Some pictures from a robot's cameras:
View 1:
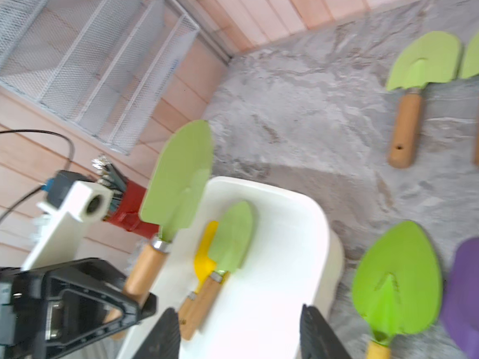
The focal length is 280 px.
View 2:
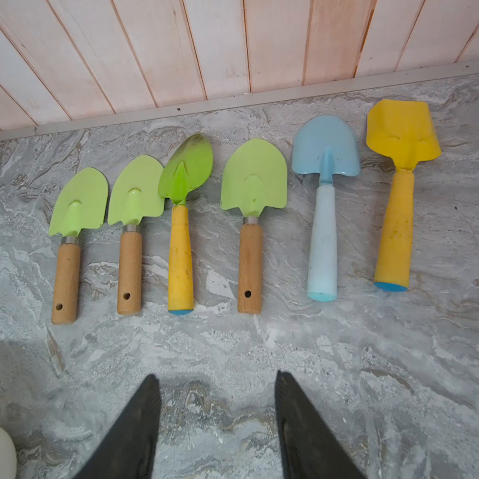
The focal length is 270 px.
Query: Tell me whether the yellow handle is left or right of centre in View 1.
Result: Right.
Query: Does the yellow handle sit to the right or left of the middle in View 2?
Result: Right.
